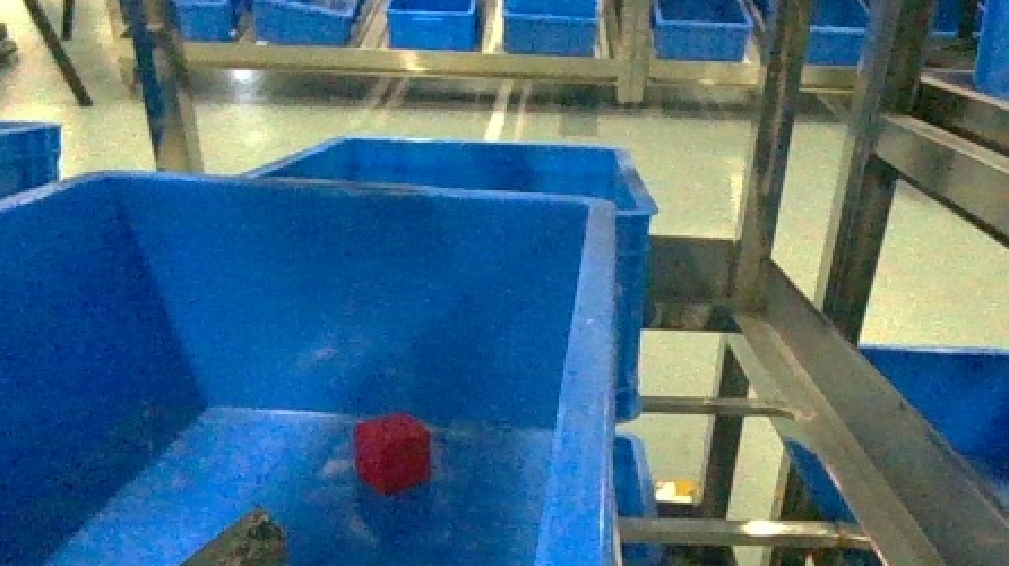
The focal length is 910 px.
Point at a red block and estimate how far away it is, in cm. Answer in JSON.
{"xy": [392, 447], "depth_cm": 55.9}
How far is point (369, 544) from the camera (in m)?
0.517
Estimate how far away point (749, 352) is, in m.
0.945
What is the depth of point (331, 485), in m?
0.570
